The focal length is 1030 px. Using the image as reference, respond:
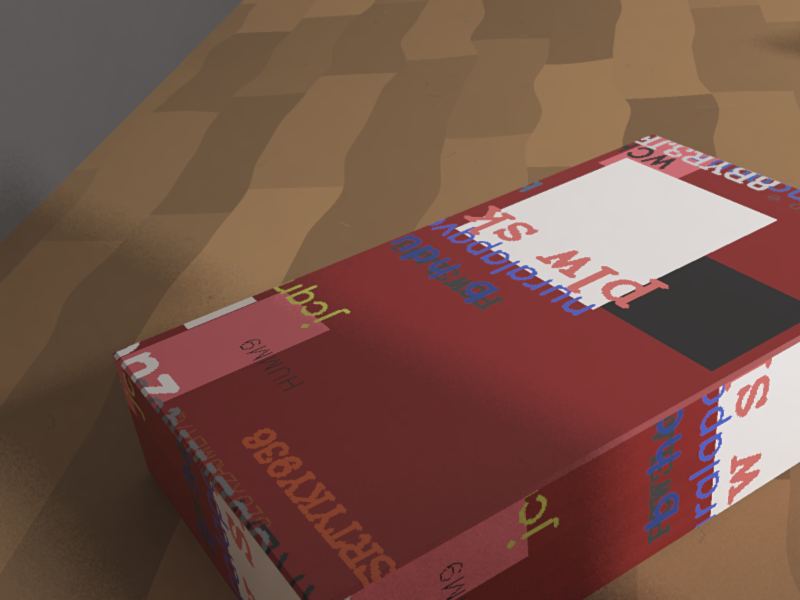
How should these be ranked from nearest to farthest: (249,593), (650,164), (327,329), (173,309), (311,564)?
(311,564)
(249,593)
(327,329)
(650,164)
(173,309)

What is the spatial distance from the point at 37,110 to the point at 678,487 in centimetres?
28.3

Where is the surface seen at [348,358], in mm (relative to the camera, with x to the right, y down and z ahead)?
(-11, 12, 213)

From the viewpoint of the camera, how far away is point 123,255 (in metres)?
0.341

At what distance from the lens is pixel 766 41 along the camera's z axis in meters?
0.447

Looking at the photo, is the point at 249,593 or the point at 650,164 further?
the point at 650,164

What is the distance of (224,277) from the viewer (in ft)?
1.052

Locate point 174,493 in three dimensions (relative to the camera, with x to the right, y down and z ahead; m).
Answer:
(-0.049, 0.042, 0.224)

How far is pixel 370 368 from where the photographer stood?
0.687 ft

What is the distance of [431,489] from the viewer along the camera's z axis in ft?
0.580

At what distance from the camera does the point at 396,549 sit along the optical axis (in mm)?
166

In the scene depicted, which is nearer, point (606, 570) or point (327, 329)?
point (606, 570)

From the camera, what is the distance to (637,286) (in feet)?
0.738

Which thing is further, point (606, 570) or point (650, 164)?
point (650, 164)

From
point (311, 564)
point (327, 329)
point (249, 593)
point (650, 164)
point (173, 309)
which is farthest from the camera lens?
point (173, 309)

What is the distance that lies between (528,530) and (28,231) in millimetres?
250

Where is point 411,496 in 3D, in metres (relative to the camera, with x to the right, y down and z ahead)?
(0.002, 0.034, 0.176)

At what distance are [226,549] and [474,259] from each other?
8.9cm

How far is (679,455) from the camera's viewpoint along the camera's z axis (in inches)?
7.68

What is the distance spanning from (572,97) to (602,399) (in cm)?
24.7

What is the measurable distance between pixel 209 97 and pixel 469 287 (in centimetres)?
26.8

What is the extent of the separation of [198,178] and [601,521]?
0.802ft

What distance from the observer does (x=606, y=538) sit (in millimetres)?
193
